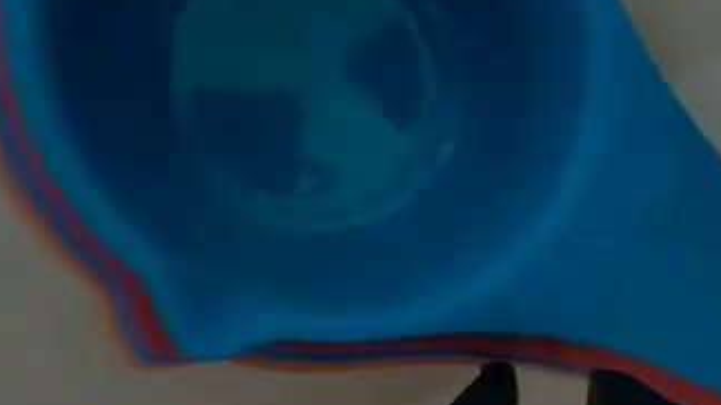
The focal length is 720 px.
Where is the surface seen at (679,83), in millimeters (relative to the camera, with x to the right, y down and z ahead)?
(79, -30, 172)

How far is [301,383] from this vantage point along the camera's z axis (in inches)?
6.18

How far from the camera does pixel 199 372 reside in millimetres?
152

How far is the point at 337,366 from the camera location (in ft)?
0.519

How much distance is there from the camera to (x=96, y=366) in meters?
0.148

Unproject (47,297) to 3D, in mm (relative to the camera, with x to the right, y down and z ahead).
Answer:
(-58, 18, 146)

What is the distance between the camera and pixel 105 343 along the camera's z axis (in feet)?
0.488

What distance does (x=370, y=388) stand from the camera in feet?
0.525

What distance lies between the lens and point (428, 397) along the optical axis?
163 millimetres

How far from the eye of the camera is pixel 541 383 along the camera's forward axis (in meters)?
0.169
